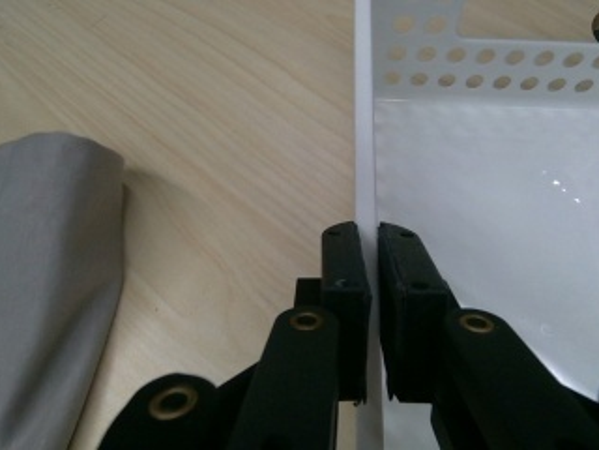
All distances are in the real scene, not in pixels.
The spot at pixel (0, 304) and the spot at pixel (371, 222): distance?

~0.156 m

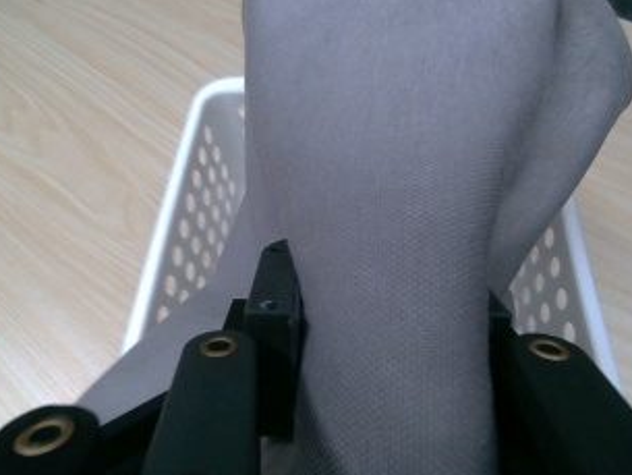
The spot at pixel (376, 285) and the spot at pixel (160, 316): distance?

~0.133 m

